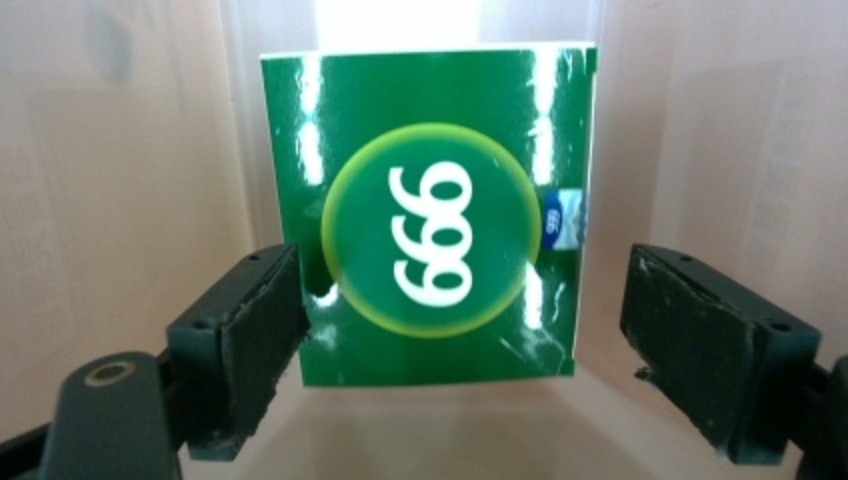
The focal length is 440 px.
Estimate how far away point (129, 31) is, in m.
0.155
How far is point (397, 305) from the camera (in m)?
0.111
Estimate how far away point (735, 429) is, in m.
0.066
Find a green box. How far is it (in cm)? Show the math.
Location: (431, 129)
Opposite edges: (428, 53), (442, 382)
Span in the image = sqrt((442 - 428)^2 + (382 - 53)^2) = 329 px
True span: about 7.7 cm
Distance from the camera = focal length * true span / span in the image = 440 * 7.7 / 329 = 10.3 cm
